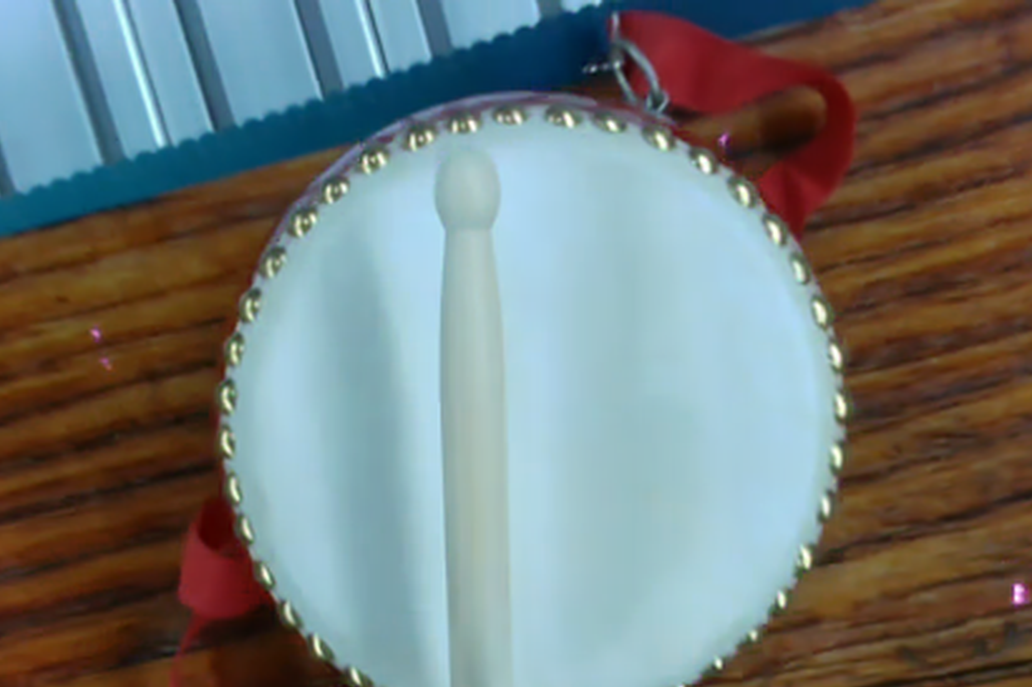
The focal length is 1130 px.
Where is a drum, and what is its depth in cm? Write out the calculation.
Location: (673, 361)
Endpoints: (226, 363), (841, 457)
Size in pixels = sqrt((841 - 226)^2 + (457 - 363)^2) = 622 px
Real size: about 16.2 cm
Depth = focal length * real size / size in pixels = 1130 * 16.2 / 622 = 29.4 cm
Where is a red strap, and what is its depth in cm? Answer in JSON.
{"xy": [718, 76], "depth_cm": 36.6}
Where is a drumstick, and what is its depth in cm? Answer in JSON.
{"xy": [466, 177], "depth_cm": 26.7}
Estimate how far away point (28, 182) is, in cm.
39.8
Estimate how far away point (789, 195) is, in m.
0.391
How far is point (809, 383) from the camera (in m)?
0.293
